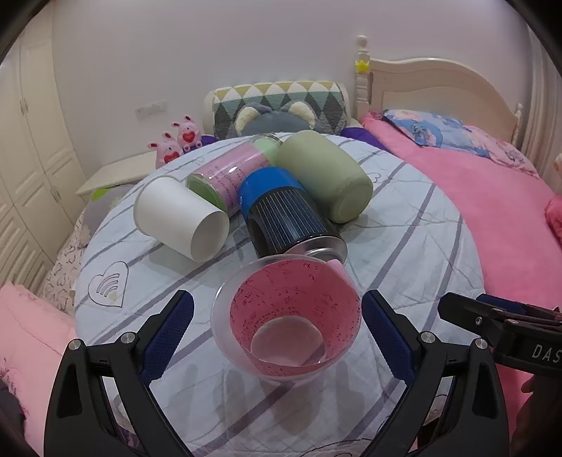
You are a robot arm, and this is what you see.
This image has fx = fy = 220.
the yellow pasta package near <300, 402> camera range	Not in the image.
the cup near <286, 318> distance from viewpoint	151mm.
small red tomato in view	0.
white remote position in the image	Not in the image.
